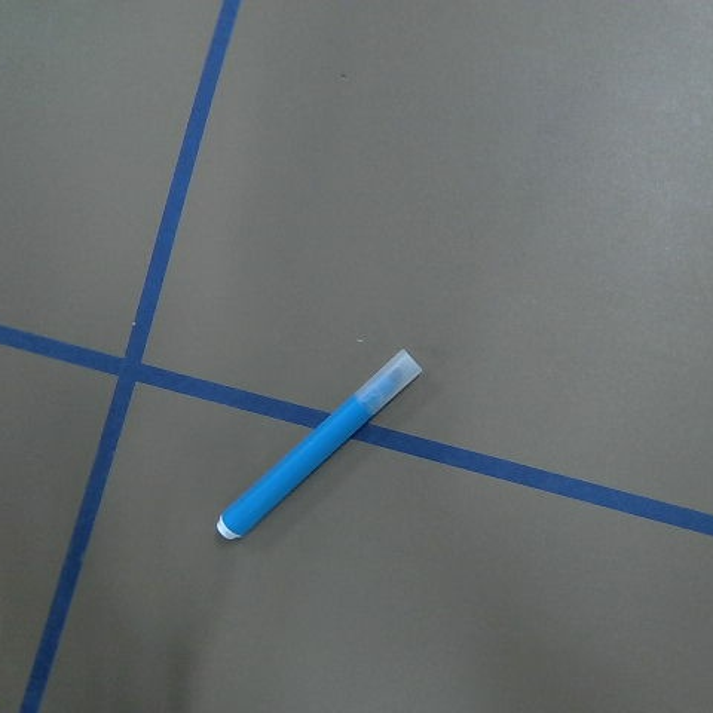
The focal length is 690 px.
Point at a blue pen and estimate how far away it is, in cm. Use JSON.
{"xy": [400, 372], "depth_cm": 35.3}
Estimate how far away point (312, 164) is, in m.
0.375
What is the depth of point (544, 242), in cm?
36.2
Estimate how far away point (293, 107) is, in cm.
37.9
